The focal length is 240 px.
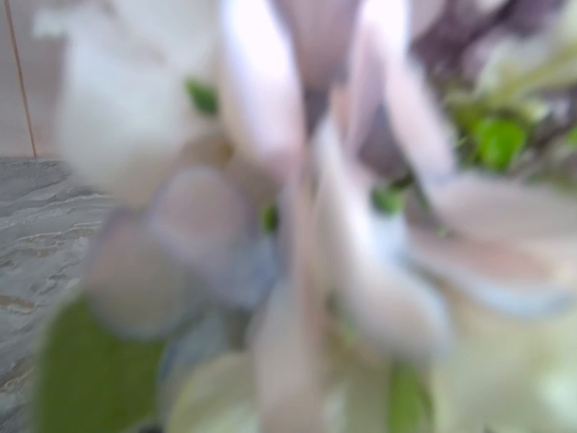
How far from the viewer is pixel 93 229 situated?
0.365m

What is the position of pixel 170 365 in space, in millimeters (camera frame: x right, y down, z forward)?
(-44, 52, 91)

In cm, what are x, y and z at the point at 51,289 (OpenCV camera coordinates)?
(-26.2, 7.6, 28.3)

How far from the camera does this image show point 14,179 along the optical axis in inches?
15.30

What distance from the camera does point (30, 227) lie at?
33.4 centimetres

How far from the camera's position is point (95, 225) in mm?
373

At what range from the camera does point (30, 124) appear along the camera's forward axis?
44.9cm

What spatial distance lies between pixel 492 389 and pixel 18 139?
669 millimetres

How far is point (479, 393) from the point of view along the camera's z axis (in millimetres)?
69

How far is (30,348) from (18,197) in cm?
23.4

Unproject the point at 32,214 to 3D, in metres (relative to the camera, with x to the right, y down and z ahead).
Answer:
(-0.346, -0.003, 0.351)

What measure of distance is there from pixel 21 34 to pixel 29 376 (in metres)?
0.458

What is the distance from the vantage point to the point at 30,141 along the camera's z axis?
18.10 inches

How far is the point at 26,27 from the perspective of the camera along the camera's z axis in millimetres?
396

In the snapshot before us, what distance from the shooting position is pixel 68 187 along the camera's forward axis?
41.3 centimetres
